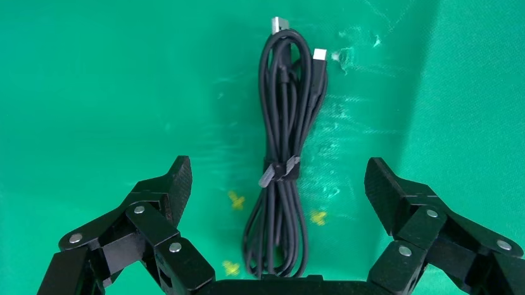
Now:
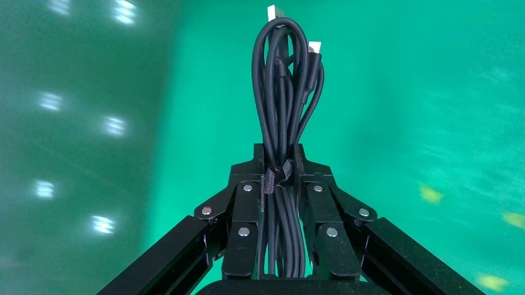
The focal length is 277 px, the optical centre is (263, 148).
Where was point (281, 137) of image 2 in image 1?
moved
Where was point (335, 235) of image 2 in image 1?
on the gripper
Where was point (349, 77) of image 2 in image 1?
[127, 66]
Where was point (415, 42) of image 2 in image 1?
[194, 17]
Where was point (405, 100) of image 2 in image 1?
[195, 93]
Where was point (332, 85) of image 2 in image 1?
[108, 77]
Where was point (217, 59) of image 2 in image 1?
out of view
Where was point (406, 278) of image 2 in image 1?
on the gripper
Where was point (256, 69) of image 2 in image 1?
moved
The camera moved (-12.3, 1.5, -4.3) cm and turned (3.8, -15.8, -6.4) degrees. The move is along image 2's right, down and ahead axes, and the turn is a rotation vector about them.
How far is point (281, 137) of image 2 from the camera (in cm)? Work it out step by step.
In image 1: it moved, so can't triangulate
Depth by eye ≈ 15.3 cm
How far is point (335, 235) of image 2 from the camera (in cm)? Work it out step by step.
In image 1: it moves with the camera, so can't triangulate
Depth by eye ≈ 9.2 cm
